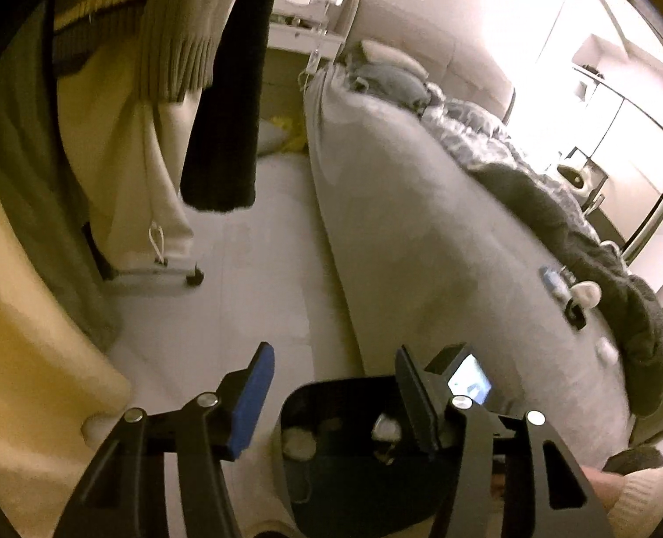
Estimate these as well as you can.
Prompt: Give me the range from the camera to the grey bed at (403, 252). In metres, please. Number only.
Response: 0.482

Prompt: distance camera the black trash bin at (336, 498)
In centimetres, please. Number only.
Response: 38.9

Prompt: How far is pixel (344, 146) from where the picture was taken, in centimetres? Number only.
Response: 79.6

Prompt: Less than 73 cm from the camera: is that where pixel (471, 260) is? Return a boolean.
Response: True

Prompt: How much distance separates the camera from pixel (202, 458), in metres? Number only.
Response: 0.051

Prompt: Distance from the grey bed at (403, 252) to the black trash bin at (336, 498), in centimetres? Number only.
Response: 50.5

